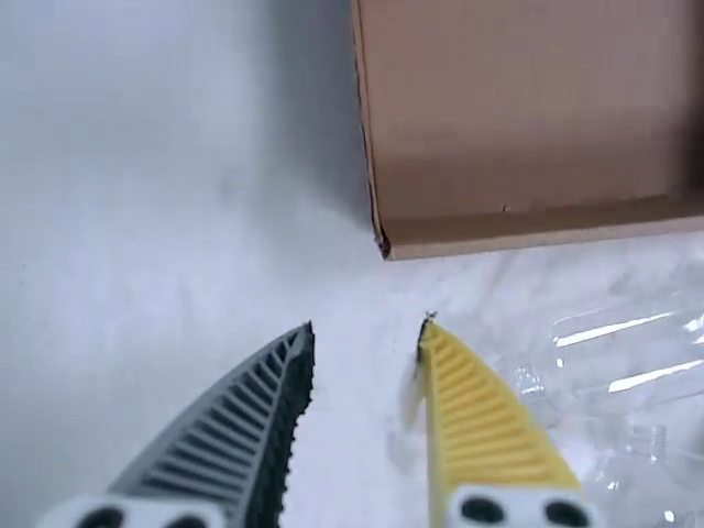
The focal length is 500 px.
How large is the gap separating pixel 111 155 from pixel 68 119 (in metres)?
0.021

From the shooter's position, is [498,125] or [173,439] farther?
[498,125]

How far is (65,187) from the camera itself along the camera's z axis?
0.195 meters

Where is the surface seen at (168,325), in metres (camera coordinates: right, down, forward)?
(-0.076, 0.024, 0.204)

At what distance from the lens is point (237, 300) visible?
0.202 m

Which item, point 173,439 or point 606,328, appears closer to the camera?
point 173,439

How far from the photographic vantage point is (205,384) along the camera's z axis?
0.208 meters

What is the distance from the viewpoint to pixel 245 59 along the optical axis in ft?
0.617

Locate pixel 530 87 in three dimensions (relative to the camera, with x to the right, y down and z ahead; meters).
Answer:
(0.068, -0.069, 0.192)

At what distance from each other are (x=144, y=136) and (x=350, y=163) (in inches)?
3.15

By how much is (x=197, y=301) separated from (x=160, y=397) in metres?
0.045

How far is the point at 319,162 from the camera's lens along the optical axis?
7.63 inches

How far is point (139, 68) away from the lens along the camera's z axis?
18.9 centimetres

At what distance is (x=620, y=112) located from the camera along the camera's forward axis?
0.193 m

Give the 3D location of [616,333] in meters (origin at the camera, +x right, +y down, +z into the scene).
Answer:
(0.108, 0.028, 0.205)

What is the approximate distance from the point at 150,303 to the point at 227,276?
3.3cm

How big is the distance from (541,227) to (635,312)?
6.8cm

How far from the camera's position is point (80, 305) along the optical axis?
0.665ft

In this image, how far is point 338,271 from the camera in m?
0.200

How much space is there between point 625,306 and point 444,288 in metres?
0.074

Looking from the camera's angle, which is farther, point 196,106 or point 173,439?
point 196,106
